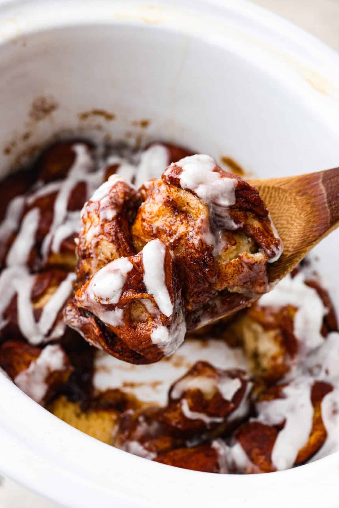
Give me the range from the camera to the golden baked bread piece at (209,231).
Approximately 25.1 centimeters.
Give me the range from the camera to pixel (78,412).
Approximately 32.2 centimeters.
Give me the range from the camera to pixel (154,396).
Approximately 33.2 centimeters.
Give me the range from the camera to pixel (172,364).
Approximately 34.0 centimeters.
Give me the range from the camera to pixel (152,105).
Approximately 35.4 centimeters.
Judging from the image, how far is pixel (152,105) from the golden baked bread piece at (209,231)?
Approximately 12.3 centimeters.
